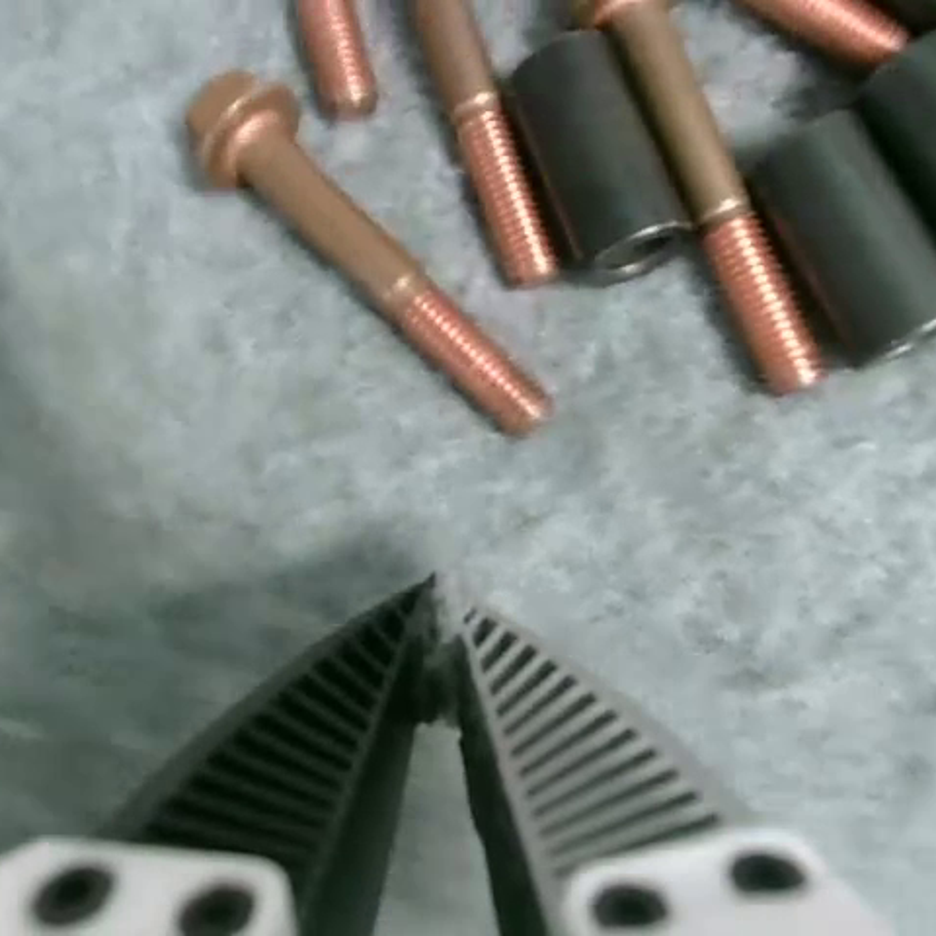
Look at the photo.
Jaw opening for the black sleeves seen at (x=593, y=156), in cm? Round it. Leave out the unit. 2
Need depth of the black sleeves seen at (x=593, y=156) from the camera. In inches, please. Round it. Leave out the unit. 5
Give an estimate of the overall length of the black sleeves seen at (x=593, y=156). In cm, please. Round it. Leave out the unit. 3
